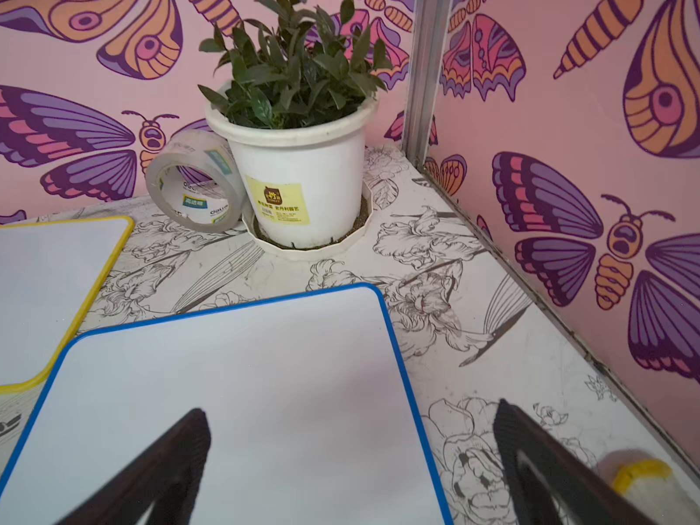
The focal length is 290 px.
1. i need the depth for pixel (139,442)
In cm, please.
22.7cm.
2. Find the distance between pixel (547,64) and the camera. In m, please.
Estimated at 0.277m.
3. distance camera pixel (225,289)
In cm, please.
About 31.7cm from the camera.
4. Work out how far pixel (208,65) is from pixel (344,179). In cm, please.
I'd say 24.1cm.
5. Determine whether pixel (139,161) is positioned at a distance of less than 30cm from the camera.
No.
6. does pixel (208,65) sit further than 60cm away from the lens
No.
